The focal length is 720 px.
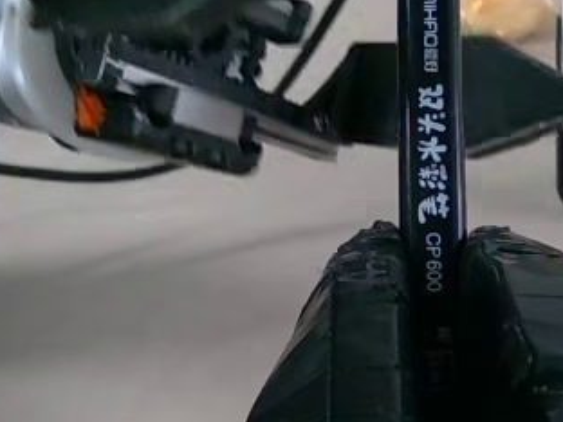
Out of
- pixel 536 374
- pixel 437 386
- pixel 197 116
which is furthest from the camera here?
pixel 197 116

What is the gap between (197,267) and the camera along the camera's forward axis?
1.082 feet

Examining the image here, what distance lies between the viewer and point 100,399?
0.919 ft

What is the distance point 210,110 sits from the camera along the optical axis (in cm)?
17.3

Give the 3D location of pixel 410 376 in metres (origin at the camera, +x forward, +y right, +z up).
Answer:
(0.062, 0.011, -0.015)

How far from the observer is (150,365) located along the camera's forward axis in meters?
0.289

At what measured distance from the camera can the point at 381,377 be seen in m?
0.061

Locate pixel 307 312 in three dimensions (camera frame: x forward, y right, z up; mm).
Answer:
(79, 3, -11)

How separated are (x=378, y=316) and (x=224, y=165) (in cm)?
12.2

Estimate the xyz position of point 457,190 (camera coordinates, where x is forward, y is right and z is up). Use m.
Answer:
(0.091, 0.023, 0.003)

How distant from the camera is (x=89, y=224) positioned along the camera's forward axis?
0.375 metres

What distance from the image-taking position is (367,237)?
0.308 ft

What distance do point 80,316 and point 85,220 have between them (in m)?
0.070

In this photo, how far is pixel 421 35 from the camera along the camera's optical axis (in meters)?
0.095

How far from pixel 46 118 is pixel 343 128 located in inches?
3.51

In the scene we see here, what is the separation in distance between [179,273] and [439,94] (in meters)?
0.250

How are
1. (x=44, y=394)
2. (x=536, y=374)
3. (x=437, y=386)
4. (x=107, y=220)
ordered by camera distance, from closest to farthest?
1. (x=536, y=374)
2. (x=437, y=386)
3. (x=44, y=394)
4. (x=107, y=220)

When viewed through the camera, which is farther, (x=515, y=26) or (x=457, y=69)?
(x=515, y=26)

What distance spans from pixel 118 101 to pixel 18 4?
6.8cm

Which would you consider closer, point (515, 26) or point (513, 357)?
point (513, 357)

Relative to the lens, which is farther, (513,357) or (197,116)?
(197,116)

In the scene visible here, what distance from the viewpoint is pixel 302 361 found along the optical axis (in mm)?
67

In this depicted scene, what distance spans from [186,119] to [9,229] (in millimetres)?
246
